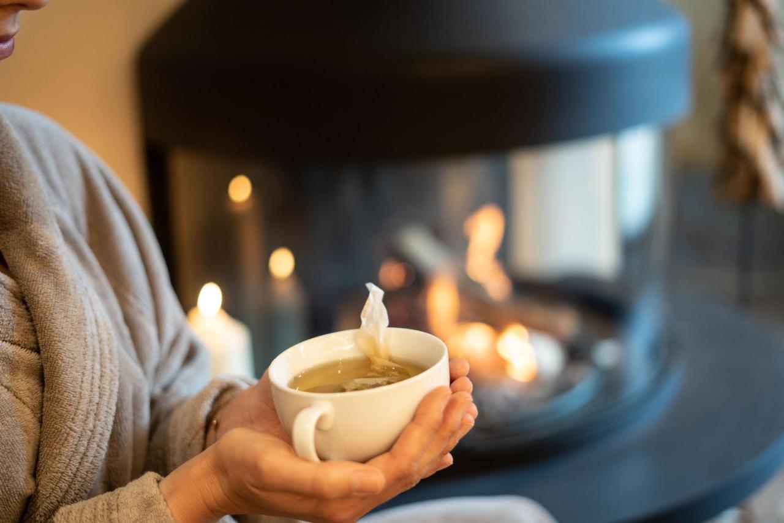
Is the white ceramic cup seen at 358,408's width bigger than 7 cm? yes
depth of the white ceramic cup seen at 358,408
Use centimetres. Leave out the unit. 74.8
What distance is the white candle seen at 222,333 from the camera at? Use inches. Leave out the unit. 54.0
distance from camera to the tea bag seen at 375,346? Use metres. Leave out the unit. 0.825
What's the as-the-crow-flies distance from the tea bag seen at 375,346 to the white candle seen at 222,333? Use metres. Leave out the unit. 0.570
